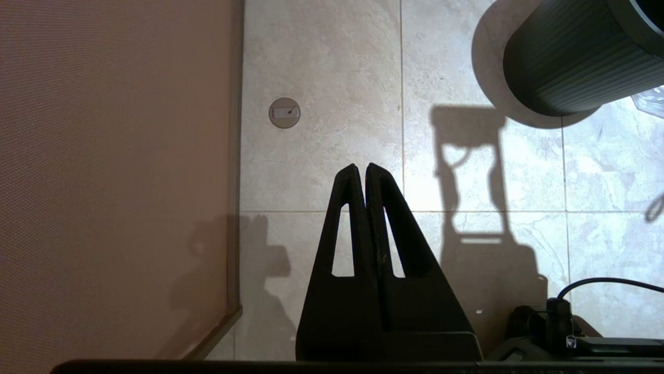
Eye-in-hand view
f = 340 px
### Compared with the round floor drain, which side is the round dark bin at column 584, row 57 on in the image, left or right? Return JSON.
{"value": "right"}

### Do you think the round floor drain is narrow enough for the gripper fingers if they open to 0.1 m? Return JSON.
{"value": true}

